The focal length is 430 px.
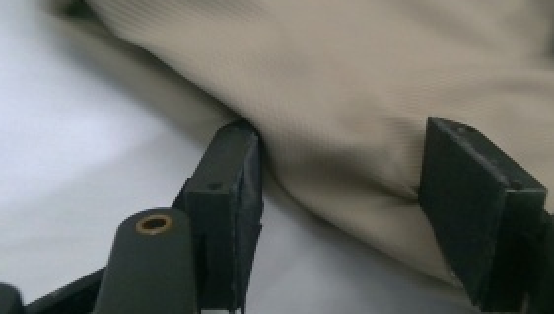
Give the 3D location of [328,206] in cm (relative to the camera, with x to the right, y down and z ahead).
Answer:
(1.2, 1.1, 9.6)

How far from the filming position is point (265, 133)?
93 millimetres

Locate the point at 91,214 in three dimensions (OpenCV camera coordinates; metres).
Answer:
(-0.041, 0.013, 0.098)

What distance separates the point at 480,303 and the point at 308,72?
6.1 centimetres

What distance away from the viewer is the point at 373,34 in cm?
12.5

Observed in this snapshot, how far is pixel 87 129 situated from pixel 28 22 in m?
0.029

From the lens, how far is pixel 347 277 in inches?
4.18

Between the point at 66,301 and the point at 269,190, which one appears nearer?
the point at 66,301

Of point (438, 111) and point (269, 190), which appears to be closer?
point (269, 190)

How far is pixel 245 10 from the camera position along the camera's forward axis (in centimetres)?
10.2

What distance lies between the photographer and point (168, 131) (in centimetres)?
9.3

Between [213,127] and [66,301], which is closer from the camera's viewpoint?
[66,301]

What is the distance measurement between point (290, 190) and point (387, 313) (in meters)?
0.045

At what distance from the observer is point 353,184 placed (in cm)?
9.9

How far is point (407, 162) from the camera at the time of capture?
102 millimetres

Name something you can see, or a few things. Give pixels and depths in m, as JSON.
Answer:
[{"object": "trousers", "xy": [395, 40], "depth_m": 0.127}]

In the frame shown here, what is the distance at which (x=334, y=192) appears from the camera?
0.097 meters

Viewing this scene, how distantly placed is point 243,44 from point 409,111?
46mm
